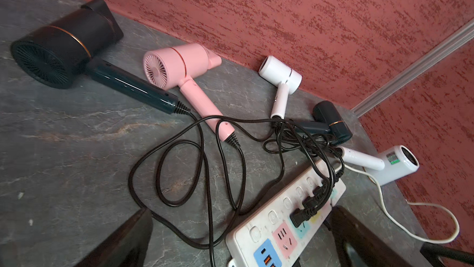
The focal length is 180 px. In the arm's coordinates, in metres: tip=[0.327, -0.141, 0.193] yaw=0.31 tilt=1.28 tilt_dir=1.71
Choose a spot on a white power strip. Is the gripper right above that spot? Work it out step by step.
White power strip: pixel (267, 244)
Where the gripper would land: (162, 263)
Offset right in the picture: about 0.127 m
Offset up in the picture: about 0.024 m
Picture right, in the arm's axes = (cos(yaw), sin(yaw)) = (cos(0.31), sin(0.31)) = (0.952, 0.305)
Picture up, in the arm's axes = (-sin(yaw), cos(yaw)) = (-0.305, 0.952)
Move = offset right * picture right + offset up * picture up = 0.127 * (0.952, 0.305) + 0.024 * (-0.305, 0.952) = (0.114, 0.062) m
Goal = tip + move = (0.327, -0.141) + (0.114, 0.062) = (0.441, -0.079) m
Distance to move = sqrt(0.114^2 + 0.062^2) = 0.130 m
Lined up (within 0.02 m)? 0.130 >= 0.02, so no
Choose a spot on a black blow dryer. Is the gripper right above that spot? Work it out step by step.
Black blow dryer: pixel (55, 52)
Where the gripper would land: (162, 263)
Offset right in the picture: about -0.194 m
Offset up in the picture: about 0.177 m
Picture right, in the arm's axes = (cos(yaw), sin(yaw)) = (cos(0.31), sin(0.31)) = (0.952, 0.305)
Picture up, in the arm's axes = (-sin(yaw), cos(yaw)) = (-0.305, 0.952)
Move = offset right * picture right + offset up * picture up = -0.194 * (0.952, 0.305) + 0.177 * (-0.305, 0.952) = (-0.239, 0.109) m
Goal = tip + move = (0.327, -0.141) + (-0.239, 0.109) = (0.088, -0.032) m
Distance to move = sqrt((-0.239)^2 + 0.109^2) = 0.263 m
Lined up (within 0.02 m)? 0.263 >= 0.02, so no
